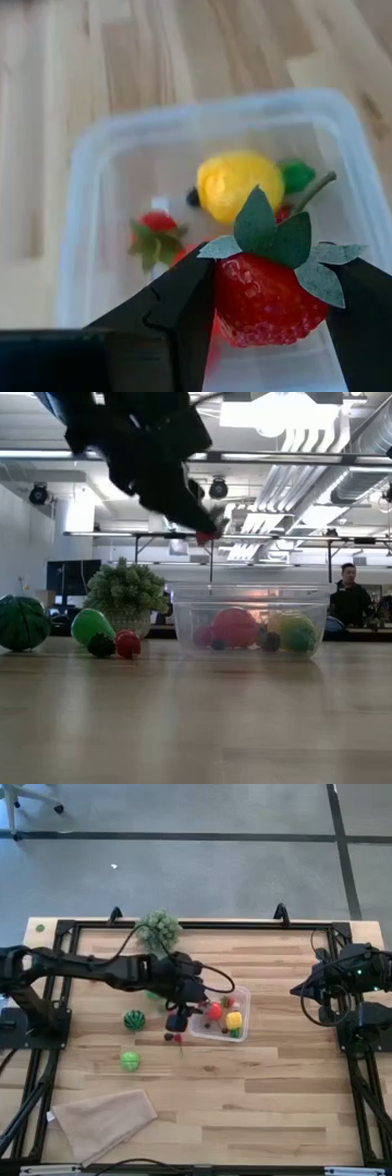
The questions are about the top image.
Next target the green cap seen at column 272, row 231: what gripper-frame move gets the fingertips there?
0.2 cm left, then 1.4 cm up, then 0.9 cm back
If I wanted my jaws lined up with the yellow lemon seen at column 240, row 182, how far would I slide sideways?
1.1 cm left
How far must the end effector move forward until its tips are level with the yellow lemon seen at column 240, row 182?
about 10.7 cm
how far is the red strawberry seen at column 266, row 303 away from the gripper tips
about 2.2 cm
